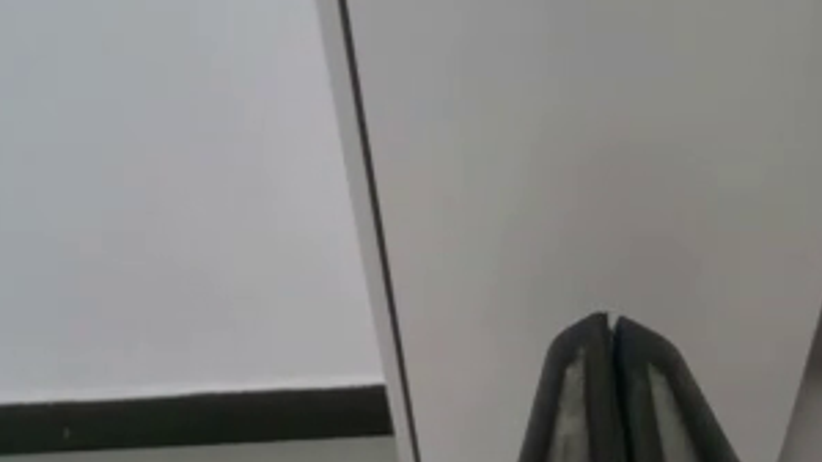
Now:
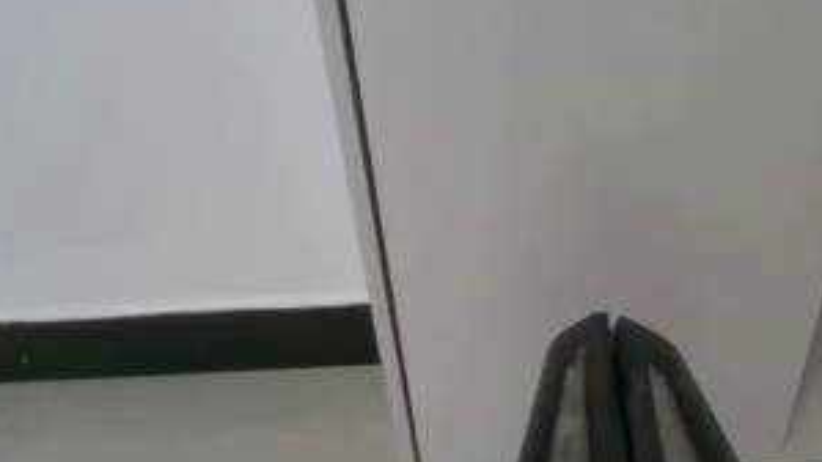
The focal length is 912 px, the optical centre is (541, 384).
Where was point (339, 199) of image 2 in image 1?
[359, 297]
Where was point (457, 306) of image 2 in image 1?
[470, 438]
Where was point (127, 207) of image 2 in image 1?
[167, 305]
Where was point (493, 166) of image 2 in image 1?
[502, 335]
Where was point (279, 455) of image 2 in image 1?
out of view
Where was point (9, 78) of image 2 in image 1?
[65, 199]
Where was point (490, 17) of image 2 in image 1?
[502, 230]
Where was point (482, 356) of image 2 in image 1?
out of view
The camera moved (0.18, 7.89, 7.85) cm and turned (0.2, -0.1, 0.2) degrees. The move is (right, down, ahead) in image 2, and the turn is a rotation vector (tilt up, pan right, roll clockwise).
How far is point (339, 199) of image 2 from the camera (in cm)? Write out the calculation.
Same point in image 1: (359, 297)
Lens distortion: small
Corrected for the turn = (359, 297) rotated by (-0.2, 0.1, -0.2) degrees = (360, 301)
Parallax in y = 301 - 199 = 102 px
Pixels from centre = 301 - 384 = -83 px
Depth = (focal length * move down - pixels from centre * move ahead) / parallax = (912 * 7.89 - (-83) * 7.85) / 102 = (7195.68 - (-651.55)) / 102 = 7847.23 / 102 = 76.9 cm
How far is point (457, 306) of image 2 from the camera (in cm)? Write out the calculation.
Same point in image 1: (470, 438)
Lens distortion: small
Corrected for the turn = (470, 438) rotated by (-0.2, 0.1, -0.2) degrees = (472, 441)
Parallax in y = 441 - 306 = 135 px
Pixels from centre = 441 - 384 = 57 px
Depth = (focal length * move down - pixels from centre * move ahead) / parallax = (912 * 7.89 - 57 * 7.85) / 135 = (7195.68 - 447.45) / 135 = 6748.23 / 135 = 50.0 cm
